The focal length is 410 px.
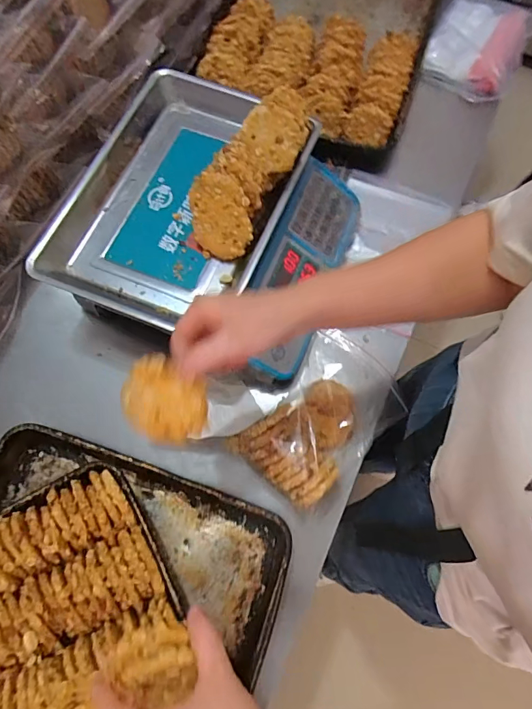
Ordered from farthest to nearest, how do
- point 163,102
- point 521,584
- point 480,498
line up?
point 163,102 → point 480,498 → point 521,584

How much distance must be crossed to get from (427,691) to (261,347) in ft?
3.404

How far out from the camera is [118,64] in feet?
2.232

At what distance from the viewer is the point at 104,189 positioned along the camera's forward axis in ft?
1.987

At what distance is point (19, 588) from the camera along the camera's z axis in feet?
1.423

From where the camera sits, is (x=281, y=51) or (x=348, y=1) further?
(x=348, y=1)

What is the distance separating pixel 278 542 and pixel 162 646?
9.37 inches

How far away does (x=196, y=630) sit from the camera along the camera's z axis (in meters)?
0.319

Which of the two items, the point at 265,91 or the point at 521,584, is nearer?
the point at 521,584

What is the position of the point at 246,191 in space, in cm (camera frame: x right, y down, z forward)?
(-2.4, -20.6, 51.2)

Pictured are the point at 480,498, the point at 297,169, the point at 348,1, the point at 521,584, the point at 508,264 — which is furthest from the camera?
the point at 348,1

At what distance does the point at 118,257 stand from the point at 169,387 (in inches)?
10.15

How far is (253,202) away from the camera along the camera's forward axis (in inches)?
20.58

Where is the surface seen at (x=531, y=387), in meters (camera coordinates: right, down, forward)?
(0.156, 0.019, 0.238)

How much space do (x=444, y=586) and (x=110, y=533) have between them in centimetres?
35.4

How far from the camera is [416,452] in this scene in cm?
43.4

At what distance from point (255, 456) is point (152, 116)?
51.4cm

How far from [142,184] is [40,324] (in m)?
0.267

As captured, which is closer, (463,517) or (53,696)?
(463,517)

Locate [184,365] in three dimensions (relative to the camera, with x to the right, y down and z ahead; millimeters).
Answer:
(-71, 10, 353)

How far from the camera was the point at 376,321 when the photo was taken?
39.6 centimetres

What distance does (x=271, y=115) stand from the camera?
1.638ft

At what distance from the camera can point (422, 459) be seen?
1.397 ft
